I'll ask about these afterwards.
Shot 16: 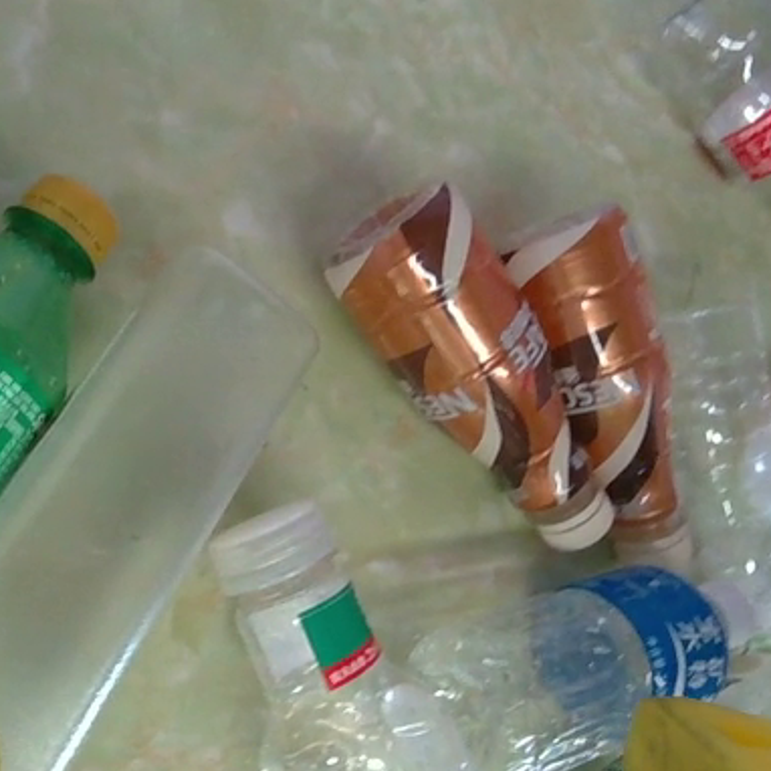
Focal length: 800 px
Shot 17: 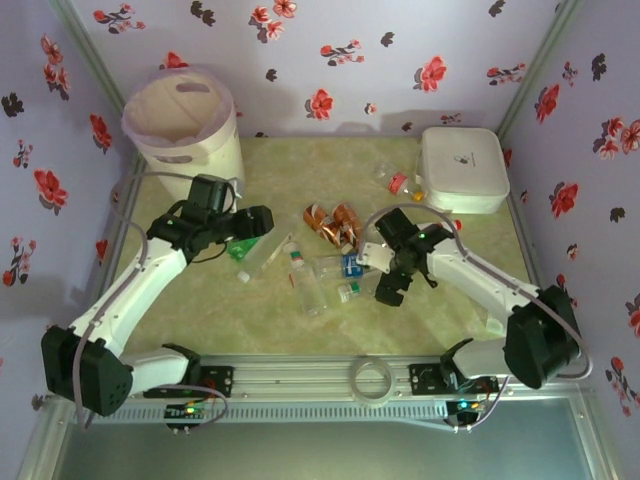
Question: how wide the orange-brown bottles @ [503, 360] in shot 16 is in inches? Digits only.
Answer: 2.1

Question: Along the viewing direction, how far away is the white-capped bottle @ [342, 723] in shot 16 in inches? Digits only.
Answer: 9.9

